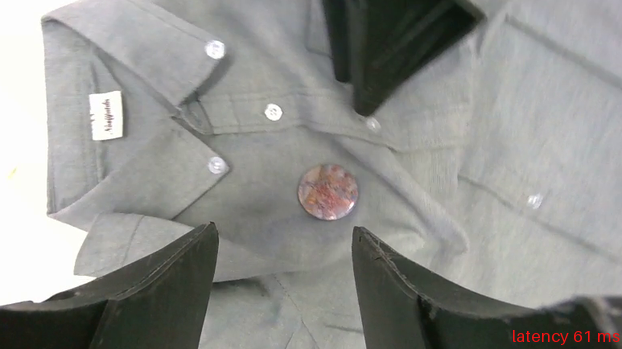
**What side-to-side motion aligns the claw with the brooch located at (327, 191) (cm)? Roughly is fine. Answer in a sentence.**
Centering the tool tip on the brooch located at (327, 191) calls for a sideways translation of 3 cm to the right.

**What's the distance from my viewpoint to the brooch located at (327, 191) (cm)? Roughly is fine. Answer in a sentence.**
The z-distance from the camera to the brooch located at (327, 191) is 24 cm.

